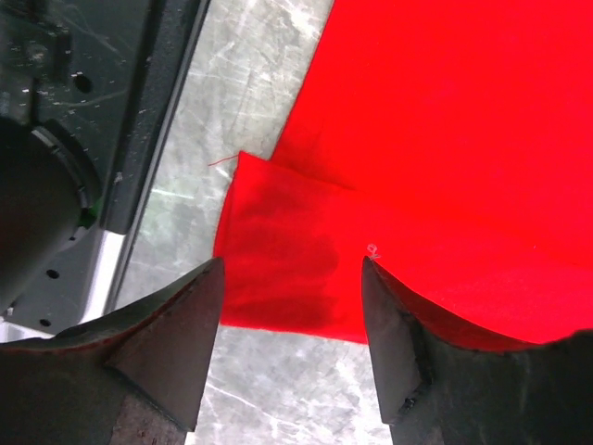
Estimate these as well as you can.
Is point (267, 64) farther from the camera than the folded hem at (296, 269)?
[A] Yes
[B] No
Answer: [B]
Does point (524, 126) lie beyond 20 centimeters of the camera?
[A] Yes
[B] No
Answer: [B]
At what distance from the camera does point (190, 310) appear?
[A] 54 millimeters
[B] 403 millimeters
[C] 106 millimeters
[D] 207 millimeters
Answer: [C]
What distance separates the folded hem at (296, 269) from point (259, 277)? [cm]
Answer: 1.9 centimeters
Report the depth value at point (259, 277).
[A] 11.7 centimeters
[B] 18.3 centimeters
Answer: [B]
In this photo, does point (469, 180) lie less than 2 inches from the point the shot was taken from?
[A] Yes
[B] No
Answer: [B]
